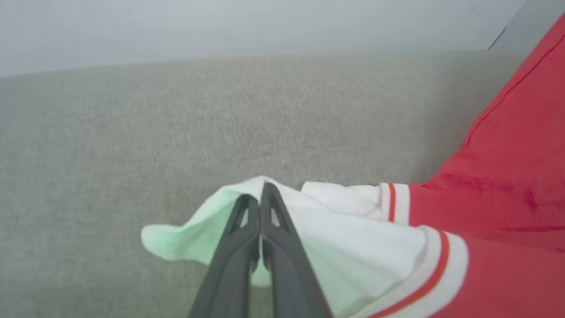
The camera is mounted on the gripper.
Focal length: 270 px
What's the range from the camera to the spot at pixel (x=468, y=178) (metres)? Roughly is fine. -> 0.19 m
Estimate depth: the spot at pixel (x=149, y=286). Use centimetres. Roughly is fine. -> 15 cm
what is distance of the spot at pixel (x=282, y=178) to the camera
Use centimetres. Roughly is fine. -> 19 cm
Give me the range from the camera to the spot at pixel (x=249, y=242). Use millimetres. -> 73 mm
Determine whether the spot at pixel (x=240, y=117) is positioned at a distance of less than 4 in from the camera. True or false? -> False
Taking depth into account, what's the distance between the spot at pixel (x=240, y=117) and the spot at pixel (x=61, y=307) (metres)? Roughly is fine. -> 0.16 m
